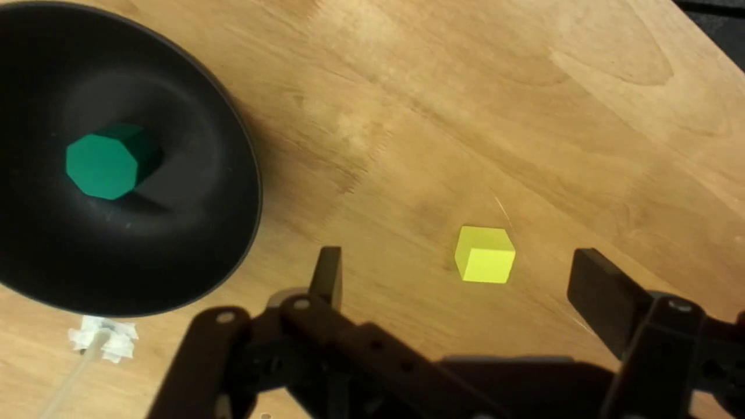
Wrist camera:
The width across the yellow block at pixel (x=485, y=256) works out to 43 mm.
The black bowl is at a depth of 284 mm.
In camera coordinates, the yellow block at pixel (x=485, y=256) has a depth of 308 mm.
